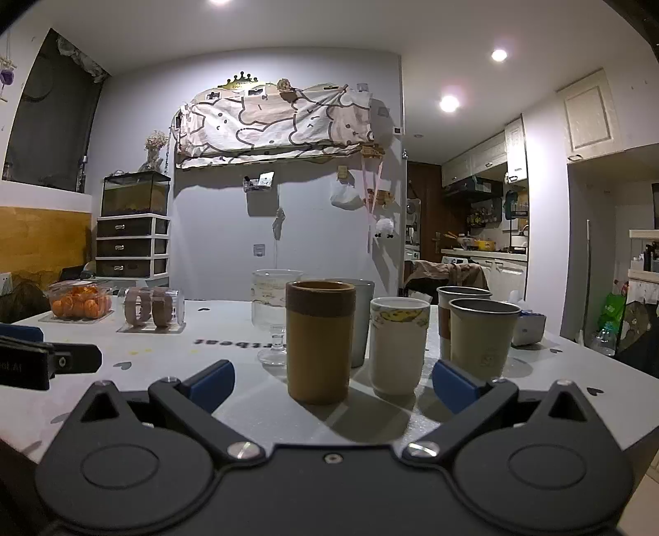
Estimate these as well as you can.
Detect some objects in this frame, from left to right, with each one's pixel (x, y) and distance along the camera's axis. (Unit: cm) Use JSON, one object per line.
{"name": "black drawer cabinet", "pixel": [121, 268], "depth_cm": 111.0}
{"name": "black drawer cabinet", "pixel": [133, 247], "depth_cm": 111.0}
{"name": "black drawer cabinet", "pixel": [136, 226], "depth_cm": 110.2}
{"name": "glass fish tank", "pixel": [146, 192], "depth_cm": 111.7}
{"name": "white cartoon fabric cover", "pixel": [219, 126], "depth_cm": 124.3}
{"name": "clear glass goblet", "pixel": [268, 288], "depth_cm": 37.5}
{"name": "brown cup", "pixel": [319, 314], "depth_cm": 28.1}
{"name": "gray cup", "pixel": [365, 289], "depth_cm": 37.9}
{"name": "white floral cup", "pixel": [399, 326], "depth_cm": 29.5}
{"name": "white cup with brown band", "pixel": [446, 294], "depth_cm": 39.8}
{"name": "beige metal cup", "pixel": [482, 330], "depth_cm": 27.5}
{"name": "white tissue box", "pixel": [529, 329], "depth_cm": 45.9}

